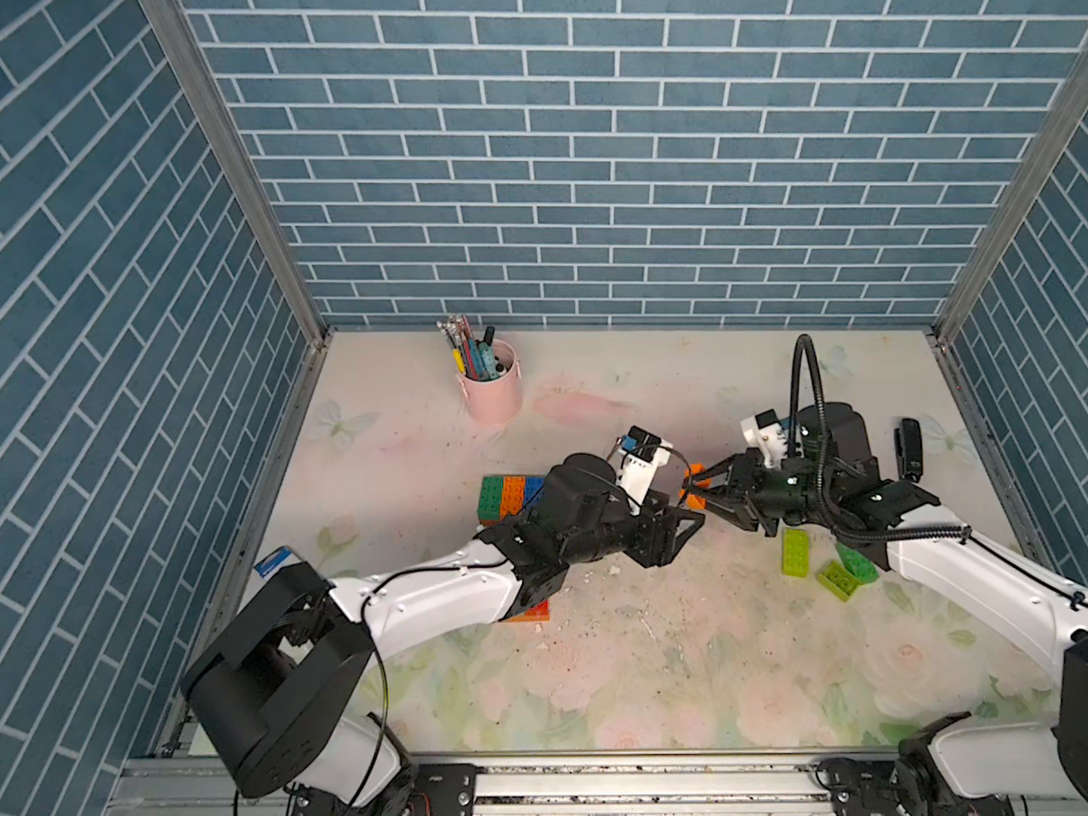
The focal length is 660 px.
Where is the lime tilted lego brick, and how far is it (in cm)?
(834, 576), 91.2 cm
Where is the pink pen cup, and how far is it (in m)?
(490, 402), 1.055 m
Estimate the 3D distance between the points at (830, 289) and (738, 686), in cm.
71.0
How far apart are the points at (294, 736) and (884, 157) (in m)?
1.02
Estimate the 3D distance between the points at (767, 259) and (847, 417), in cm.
53.8
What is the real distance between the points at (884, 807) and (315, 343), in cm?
115.7
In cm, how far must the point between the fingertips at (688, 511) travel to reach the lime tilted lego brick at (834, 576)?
25.6
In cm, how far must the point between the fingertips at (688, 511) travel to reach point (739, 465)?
9.6
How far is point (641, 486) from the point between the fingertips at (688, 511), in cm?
10.7
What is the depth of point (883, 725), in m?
0.81
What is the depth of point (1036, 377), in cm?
102.0
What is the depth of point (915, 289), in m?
1.21
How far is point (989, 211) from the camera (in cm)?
108.2
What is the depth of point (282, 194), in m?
1.05
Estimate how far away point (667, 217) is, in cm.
107.5
